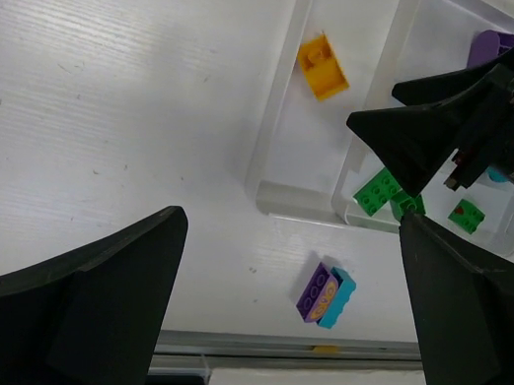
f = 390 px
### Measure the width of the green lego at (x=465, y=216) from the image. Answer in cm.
About 3.7 centimetres.

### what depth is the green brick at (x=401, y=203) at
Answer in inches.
About 17.8 inches.

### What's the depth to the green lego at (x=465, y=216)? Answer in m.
About 0.485 metres.

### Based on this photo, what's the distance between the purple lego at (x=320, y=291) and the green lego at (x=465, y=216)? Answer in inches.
About 8.1 inches.

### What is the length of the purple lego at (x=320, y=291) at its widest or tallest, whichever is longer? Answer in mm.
About 61 millimetres.

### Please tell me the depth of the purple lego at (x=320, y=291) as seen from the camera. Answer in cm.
About 43.6 centimetres.

